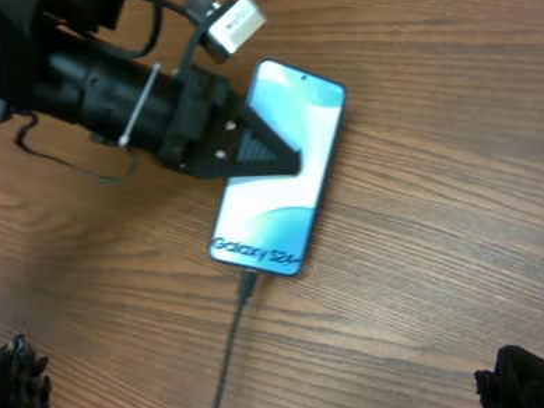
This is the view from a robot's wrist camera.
Sideways move to line up with the phone seen at 270,203, please. Report lengths in cm.
0.5 cm left
how far is the phone seen at 270,203 in front of gripper along the direction its pointing
Report lengths in cm.
25.5 cm
